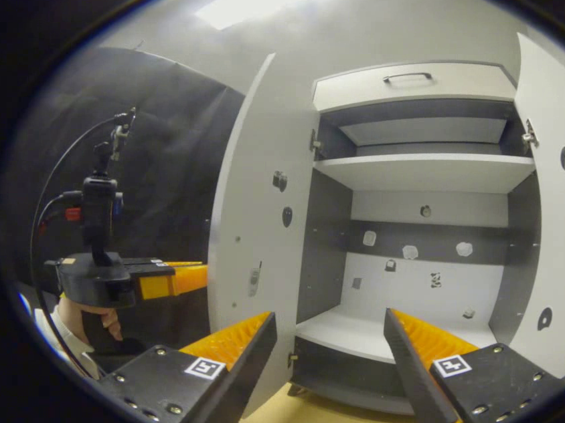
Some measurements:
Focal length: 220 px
(1) Looking at this photo, what's the depth of the tall white two-door shoe cabinet at column 415, row 246?
(A) 54.5 cm
(B) 95.0 cm
Solution: (A) 54.5 cm
(2) How much larger is the depth of the spot at pixel column 432, row 253 than that of the spot at pixel column 232, row 274?
(A) 9.1 cm
(B) 19.4 cm
(C) 41.3 cm
Solution: (B) 19.4 cm
(3) Which is farther away in this picture, the spot at pixel column 266, row 240 or the spot at pixel column 392, row 213?
(A) the spot at pixel column 392, row 213
(B) the spot at pixel column 266, row 240
Solution: (A) the spot at pixel column 392, row 213
(4) So how far away from us is the spot at pixel column 480, row 299 in this picture?
(A) 8.1 cm
(B) 17.0 cm
(C) 74.1 cm
(D) 35.5 cm
Solution: (D) 35.5 cm
(5) Of the spot at pixel column 410, row 218 and the spot at pixel column 351, row 222, which sits deeper in the scene?
(A) the spot at pixel column 410, row 218
(B) the spot at pixel column 351, row 222
Solution: (B) the spot at pixel column 351, row 222
